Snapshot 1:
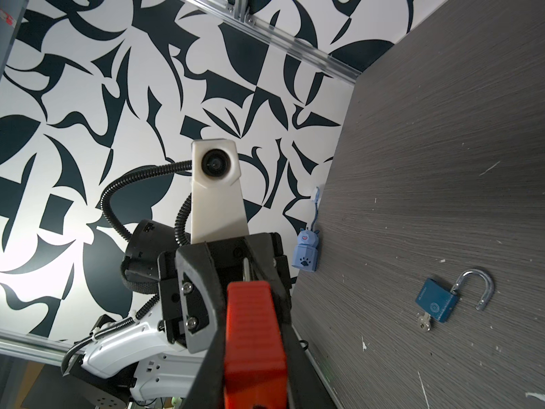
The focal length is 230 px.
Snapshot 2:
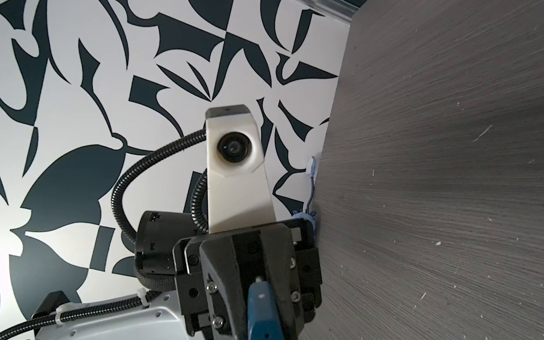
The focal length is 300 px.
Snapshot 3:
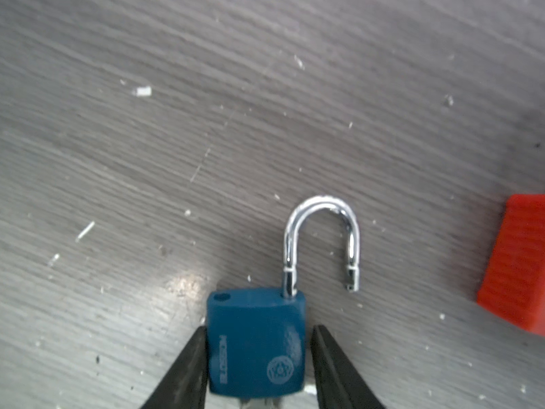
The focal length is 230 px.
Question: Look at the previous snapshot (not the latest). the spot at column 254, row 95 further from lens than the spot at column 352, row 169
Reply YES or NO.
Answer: YES

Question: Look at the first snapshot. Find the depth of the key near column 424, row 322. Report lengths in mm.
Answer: 302

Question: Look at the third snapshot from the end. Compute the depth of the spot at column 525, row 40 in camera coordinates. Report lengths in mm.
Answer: 311

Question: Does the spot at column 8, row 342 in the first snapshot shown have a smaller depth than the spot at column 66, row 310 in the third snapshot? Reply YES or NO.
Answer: NO

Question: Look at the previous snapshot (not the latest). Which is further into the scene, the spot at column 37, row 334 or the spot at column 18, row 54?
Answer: spot at column 18, row 54

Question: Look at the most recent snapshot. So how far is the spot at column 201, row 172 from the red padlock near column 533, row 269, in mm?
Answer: 124

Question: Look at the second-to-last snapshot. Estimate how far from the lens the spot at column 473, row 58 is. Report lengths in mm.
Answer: 347

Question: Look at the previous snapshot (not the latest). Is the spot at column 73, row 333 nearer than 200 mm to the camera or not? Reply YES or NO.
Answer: NO

